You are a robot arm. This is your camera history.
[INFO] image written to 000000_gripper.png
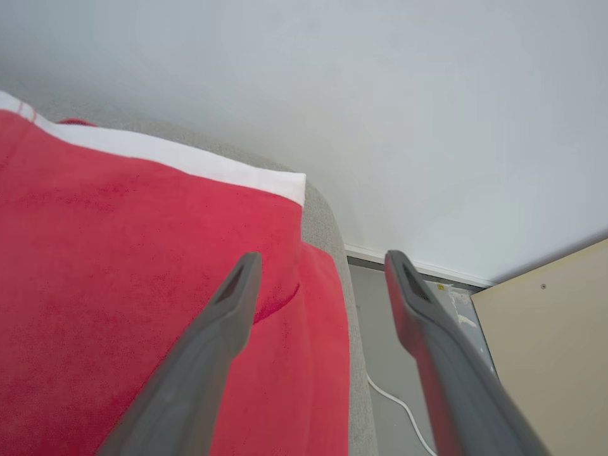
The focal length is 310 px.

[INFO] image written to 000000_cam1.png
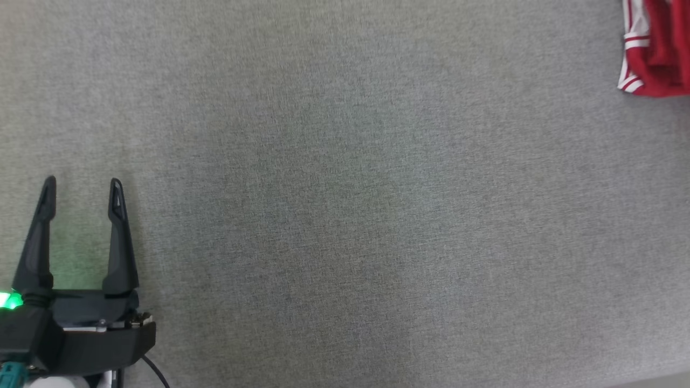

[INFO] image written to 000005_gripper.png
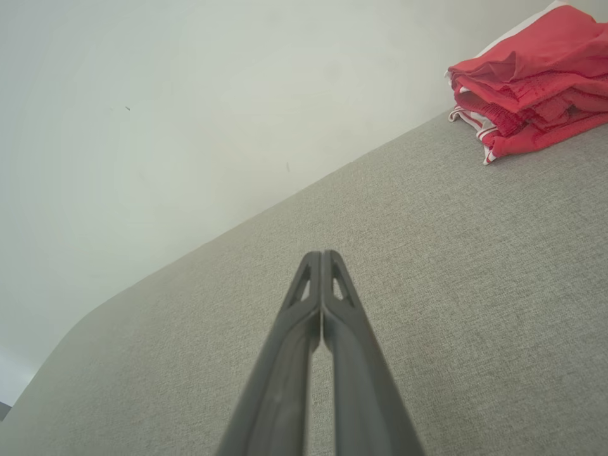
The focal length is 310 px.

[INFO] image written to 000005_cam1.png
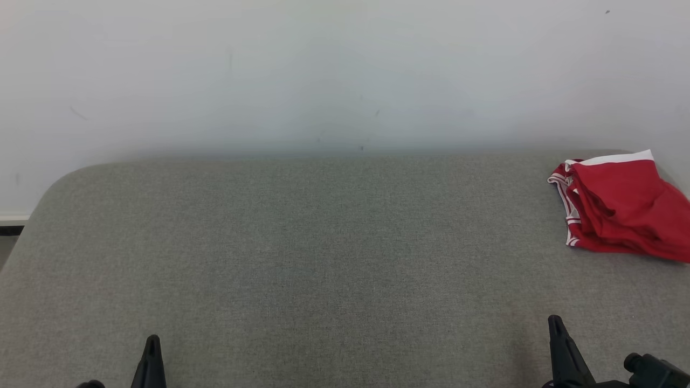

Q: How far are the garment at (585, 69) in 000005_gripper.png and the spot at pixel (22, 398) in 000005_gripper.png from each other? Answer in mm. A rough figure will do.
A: 817mm
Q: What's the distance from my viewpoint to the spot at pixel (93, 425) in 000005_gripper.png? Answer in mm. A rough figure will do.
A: 305mm
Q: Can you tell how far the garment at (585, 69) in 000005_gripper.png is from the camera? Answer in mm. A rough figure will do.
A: 213mm
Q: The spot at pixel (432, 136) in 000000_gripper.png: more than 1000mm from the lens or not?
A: no
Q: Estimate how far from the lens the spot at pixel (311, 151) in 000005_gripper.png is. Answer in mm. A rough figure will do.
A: 626mm
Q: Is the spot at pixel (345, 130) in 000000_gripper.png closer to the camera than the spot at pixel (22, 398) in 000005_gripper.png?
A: yes
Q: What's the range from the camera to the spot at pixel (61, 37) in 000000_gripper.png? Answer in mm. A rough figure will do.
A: 314mm
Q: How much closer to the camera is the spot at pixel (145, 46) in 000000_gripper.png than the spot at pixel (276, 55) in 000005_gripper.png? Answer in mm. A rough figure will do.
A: 227mm
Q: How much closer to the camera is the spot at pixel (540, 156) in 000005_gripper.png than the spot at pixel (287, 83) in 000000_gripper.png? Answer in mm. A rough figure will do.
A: 116mm
